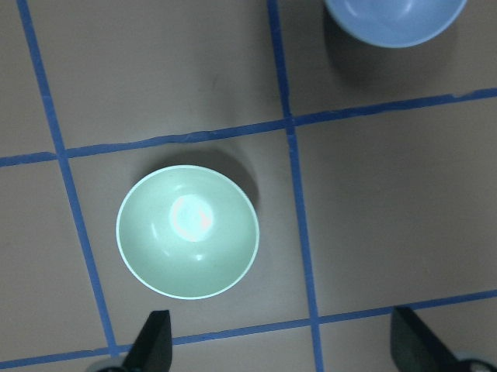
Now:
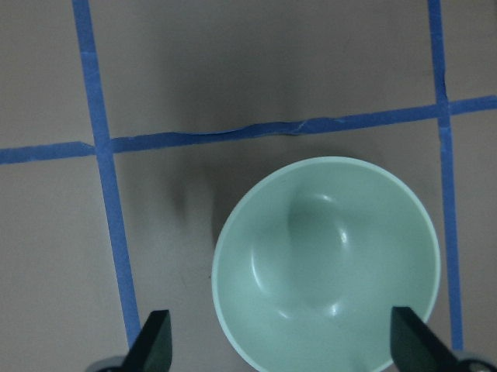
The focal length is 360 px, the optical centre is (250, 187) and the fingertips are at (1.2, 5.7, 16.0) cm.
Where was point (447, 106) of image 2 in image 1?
[292, 120]
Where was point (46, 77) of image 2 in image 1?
[22, 113]
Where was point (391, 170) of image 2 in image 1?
[254, 164]
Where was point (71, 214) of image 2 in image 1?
[45, 195]
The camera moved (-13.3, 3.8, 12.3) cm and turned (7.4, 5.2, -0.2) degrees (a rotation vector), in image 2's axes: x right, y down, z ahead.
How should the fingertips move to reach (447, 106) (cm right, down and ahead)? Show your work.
In image 1: (292, 120)
Lens distortion: small
Without the rotation = (292, 120) rotated by (-7.4, -5.2, 0.2) degrees = (259, 168)
Parallax in x = 259 - 447 = -188 px
Pixels from centre = 259 - 250 = 9 px
Depth = (focal length * move right - pixels from centre * move ahead) / parallax = (360 * (-13.3) - 9 * 12.3) / (-188) = (-4788 - 110.7) / (-188) = -4898.7 / (-188) = 26.1 cm
Right of the camera = (x - centre x) * depth / focal length = (447 - 250) * 26.1 / 360 = 14.3 cm
Down from the camera = (y - centre y) * depth / focal length = (106 - 187) * 26.1 / 360 = -5.9 cm
Offset = (right, down, depth) - fingertips = (14.3, -5.9, 26.1) - (1.2, 5.7, 16.0) = (13.1, -11.6, 10.1) cm
Would closing now pinch that exact spot? no
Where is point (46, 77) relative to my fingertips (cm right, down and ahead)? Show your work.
In image 1: (22, 113)
Lens distortion: small
Without the rotation = (22, 113) rotated by (-7.4, -5.2, 0.2) degrees = (-22, 156)
Parallax in y = 156 - 77 = 79 px
Pixels from centre = 156 - 187 = -31 px
Depth = (focal length * move down - pixels from centre * move ahead) / parallax = (360 * 3.8 - (-31) * 12.3) / 79 = (1368 - (-381.3)) / 79 = 1749.3 / 79 = 22.1 cm
Right of the camera = (x - centre x) * depth / focal length = (46 - 250) * 22.1 / 360 = -12.5 cm
Down from the camera = (y - centre y) * depth / focal length = (77 - 187) * 22.1 / 360 = -6.8 cm
Offset = (right, down, depth) - fingertips = (-12.5, -6.8, 22.1) - (1.2, 5.7, 16.0) = (-13.7, -12.5, 6.1) cm
Would closing now pinch that exact spot? no
